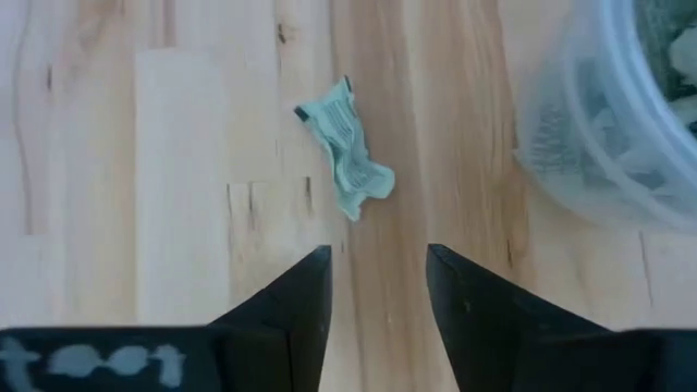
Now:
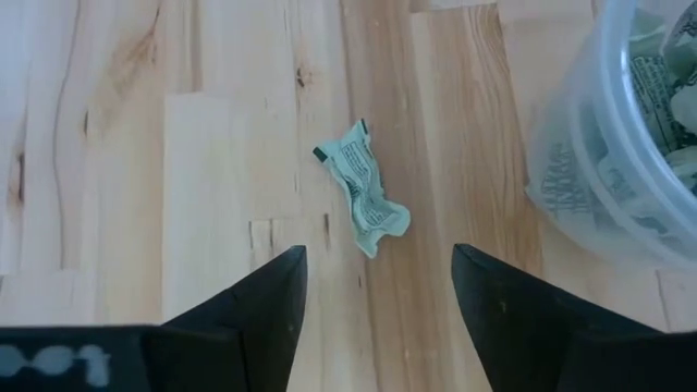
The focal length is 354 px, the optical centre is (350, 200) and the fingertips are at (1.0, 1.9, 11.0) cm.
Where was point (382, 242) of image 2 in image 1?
[365, 205]
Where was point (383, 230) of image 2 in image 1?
[367, 192]
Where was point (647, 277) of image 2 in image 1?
[632, 239]
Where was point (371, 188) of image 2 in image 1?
[355, 149]
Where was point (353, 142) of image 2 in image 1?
[336, 100]
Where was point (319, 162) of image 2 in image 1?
[300, 122]
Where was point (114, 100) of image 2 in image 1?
[80, 57]
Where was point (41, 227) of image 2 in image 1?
[3, 190]
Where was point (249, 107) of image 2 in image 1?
[227, 64]
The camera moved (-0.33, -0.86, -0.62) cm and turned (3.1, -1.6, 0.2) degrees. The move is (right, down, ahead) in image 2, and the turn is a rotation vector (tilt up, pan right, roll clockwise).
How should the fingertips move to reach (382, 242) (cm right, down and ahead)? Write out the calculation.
In image 1: (365, 205)
Lens distortion: small
Corrected for the turn = (365, 205) rotated by (-3.1, 1.6, -0.2) degrees = (375, 224)
Disparity in y = 224 - 242 = -18 px
Pixels from centre = 224 - 200 = 24 px
Depth = (focal length * move down - pixels from centre * move ahead) / disparity = (354 * (-0.86) - 24 * (-0.62)) / (-18) = (-304.44 - (-14.88)) / (-18) = -289.56 / (-18) = 16.1 cm
Right of the camera = (x - centre x) * depth / focal length = (382 - 350) * 16.1 / 354 = 1.5 cm
Down from the camera = (y - centre y) * depth / focal length = (242 - 200) * 16.1 / 354 = 1.9 cm
From the fingertips = (right, down, depth) - fingertips = (1.5, 1.9, 16.1) - (1.0, 1.9, 11.0) = (0.5, 0.0, 5.1) cm
Between the fingers? no
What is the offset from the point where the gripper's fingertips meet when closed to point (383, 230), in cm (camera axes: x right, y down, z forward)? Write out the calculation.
In image 1: (367, 192)
Lens distortion: small
Corrected for the turn = (367, 192) rotated by (-3.1, 1.6, -0.2) degrees = (377, 211)
Disparity in y = 211 - 230 = -19 px
Pixels from centre = 211 - 200 = 11 px
Depth = (focal length * move down - pixels from centre * move ahead) / disparity = (354 * (-0.86) - 11 * (-0.62)) / (-19) = (-304.44 - (-6.82)) / (-19) = -297.62 / (-19) = 15.7 cm
Right of the camera = (x - centre x) * depth / focal length = (383 - 350) * 15.7 / 354 = 1.5 cm
Down from the camera = (y - centre y) * depth / focal length = (230 - 200) * 15.7 / 354 = 1.3 cm
From the fingertips = (right, down, depth) - fingertips = (1.5, 1.3, 15.7) - (1.0, 1.9, 11.0) = (0.5, -0.6, 4.7) cm
Between the fingers? no
